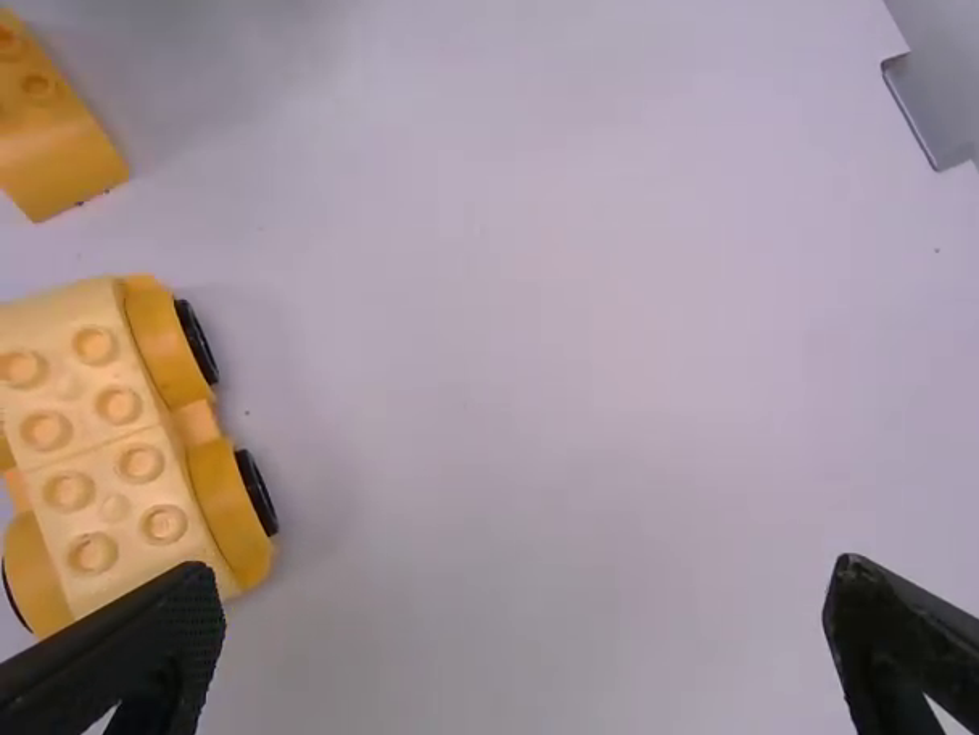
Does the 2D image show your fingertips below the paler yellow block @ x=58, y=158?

yes

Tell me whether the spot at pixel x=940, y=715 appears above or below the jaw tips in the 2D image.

below

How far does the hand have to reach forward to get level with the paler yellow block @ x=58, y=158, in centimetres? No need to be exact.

approximately 12 centimetres

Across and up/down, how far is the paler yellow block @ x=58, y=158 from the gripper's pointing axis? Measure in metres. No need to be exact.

left: 0.14 metres; up: 0.05 metres

